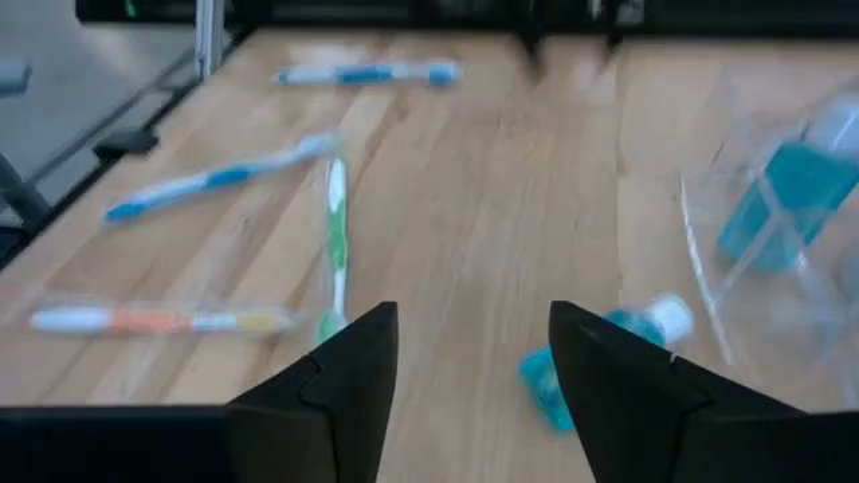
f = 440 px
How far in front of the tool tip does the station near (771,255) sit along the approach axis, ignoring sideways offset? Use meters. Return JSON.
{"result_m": 0.131}
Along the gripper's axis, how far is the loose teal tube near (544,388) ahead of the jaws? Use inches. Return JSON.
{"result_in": 2.8}
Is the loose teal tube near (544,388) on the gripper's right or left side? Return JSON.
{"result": "right"}
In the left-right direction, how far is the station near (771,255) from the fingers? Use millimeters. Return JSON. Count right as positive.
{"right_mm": 182}
